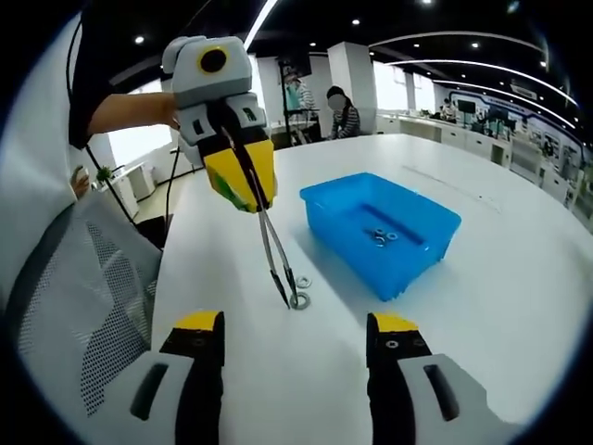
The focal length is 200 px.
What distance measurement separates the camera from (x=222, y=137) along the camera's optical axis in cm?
12.5

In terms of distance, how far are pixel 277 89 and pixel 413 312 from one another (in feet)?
15.740

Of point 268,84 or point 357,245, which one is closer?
point 357,245

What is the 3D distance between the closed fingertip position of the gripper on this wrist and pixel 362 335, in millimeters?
55

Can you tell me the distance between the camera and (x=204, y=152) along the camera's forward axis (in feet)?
0.384

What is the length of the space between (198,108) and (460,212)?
0.395 m

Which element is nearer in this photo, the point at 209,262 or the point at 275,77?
the point at 209,262

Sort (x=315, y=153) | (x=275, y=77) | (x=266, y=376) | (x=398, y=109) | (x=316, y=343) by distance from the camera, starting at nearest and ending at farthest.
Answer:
(x=266, y=376) → (x=316, y=343) → (x=315, y=153) → (x=275, y=77) → (x=398, y=109)

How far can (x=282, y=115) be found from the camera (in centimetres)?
396.9

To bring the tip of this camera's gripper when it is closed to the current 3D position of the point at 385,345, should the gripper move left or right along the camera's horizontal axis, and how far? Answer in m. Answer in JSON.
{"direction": "right", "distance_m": 0.035}

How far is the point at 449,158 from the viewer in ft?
1.736

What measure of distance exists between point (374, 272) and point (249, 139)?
0.145 meters

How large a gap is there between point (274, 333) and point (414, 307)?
0.413 ft

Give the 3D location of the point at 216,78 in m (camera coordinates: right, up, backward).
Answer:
(-0.072, 0.131, -0.124)

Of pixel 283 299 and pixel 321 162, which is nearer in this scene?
pixel 283 299

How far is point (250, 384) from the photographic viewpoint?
107 mm

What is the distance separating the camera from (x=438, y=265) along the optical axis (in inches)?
6.90

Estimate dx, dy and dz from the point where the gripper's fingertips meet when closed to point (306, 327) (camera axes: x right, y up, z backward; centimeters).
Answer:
(0.3, -2.2, -2.2)

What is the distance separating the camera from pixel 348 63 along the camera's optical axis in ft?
9.668

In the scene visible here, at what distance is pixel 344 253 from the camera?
20.0 centimetres

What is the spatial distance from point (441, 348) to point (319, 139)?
104.13 inches

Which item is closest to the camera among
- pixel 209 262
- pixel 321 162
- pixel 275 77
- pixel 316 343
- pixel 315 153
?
pixel 316 343

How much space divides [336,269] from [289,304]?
64 millimetres

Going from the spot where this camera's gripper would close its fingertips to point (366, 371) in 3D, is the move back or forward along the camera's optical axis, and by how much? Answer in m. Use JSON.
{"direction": "back", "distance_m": 0.019}

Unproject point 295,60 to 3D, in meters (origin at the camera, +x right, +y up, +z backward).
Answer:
(-0.028, 1.609, -1.389)

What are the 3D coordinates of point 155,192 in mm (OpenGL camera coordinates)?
(-3059, 733, -3329)

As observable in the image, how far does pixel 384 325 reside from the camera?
0.276ft
